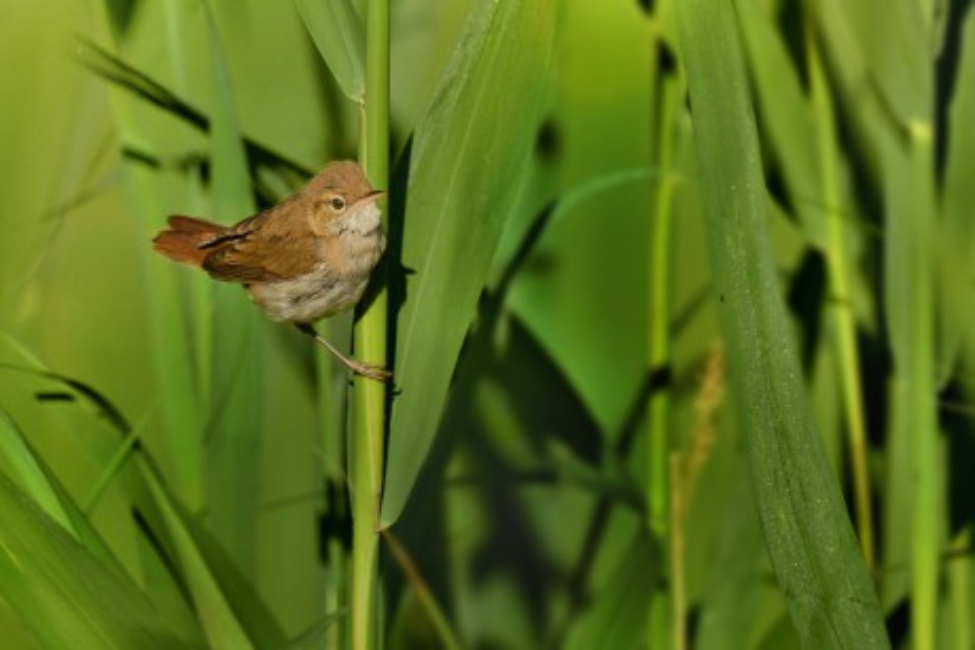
The brown bird at pixel [295, 250] is at a depth of 117.1 centimeters.
